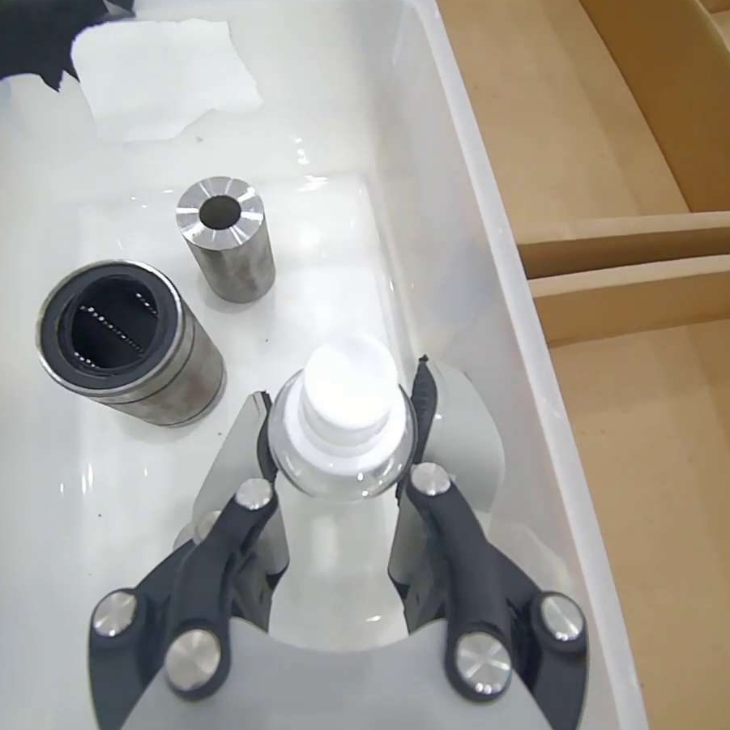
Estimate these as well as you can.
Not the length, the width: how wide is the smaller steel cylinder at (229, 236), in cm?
3.7 cm
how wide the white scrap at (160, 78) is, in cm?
4.7 cm
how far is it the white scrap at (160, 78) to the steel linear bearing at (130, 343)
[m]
0.118 m
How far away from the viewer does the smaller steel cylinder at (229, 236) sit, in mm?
165 mm
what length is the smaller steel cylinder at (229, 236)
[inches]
2.3 in
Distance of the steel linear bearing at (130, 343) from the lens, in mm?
176 mm
